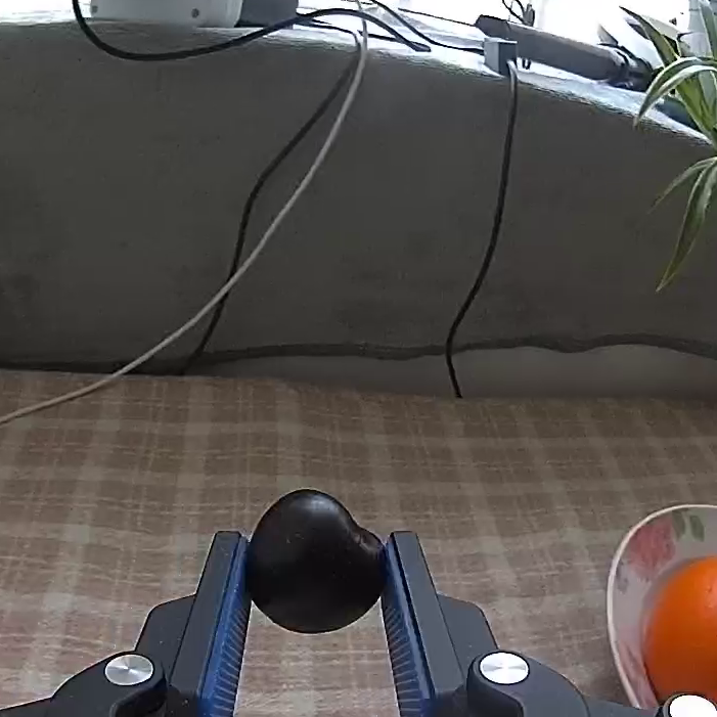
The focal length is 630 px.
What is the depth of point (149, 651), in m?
0.085
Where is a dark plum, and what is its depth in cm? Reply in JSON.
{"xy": [312, 577], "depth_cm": 10.8}
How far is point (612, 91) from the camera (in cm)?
36.7
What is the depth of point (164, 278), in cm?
34.5
